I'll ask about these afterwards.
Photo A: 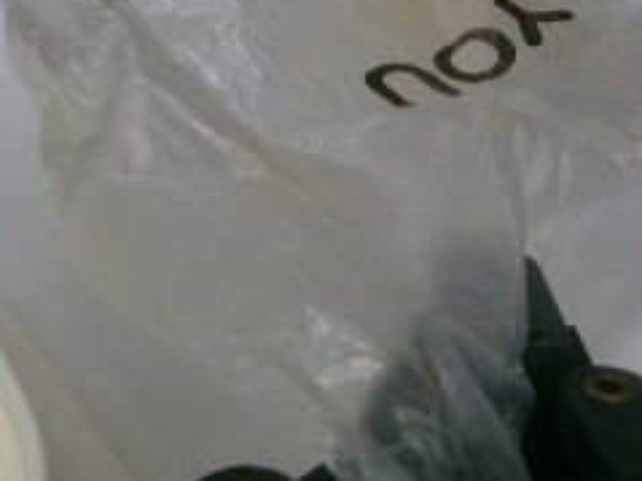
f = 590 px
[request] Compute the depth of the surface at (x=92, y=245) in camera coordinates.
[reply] roughly 21 cm
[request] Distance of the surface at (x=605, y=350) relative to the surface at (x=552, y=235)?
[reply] roughly 5 cm
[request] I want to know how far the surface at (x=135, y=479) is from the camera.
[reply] roughly 17 cm
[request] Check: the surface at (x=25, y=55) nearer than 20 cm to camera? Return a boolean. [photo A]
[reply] false
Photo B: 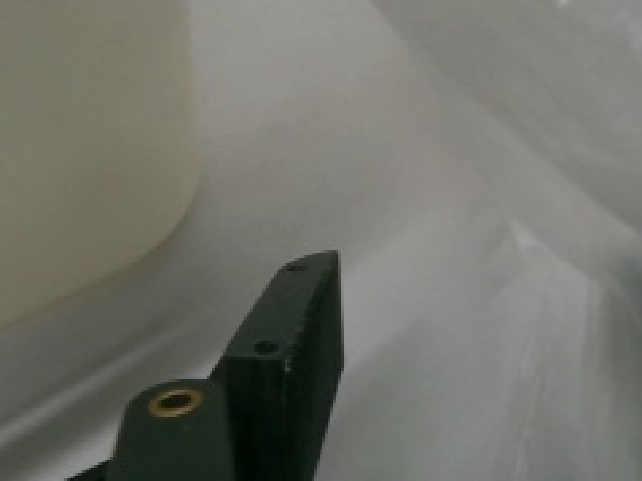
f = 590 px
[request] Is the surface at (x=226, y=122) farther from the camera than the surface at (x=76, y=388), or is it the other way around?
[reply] the surface at (x=226, y=122)
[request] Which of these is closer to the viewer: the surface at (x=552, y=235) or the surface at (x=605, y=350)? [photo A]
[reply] the surface at (x=605, y=350)
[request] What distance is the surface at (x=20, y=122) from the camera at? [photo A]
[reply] roughly 26 cm
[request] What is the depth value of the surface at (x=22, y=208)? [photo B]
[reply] roughly 11 cm
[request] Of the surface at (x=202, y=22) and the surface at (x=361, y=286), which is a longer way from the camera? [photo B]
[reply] the surface at (x=202, y=22)
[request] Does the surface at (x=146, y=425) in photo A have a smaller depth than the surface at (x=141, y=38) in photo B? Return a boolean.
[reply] false
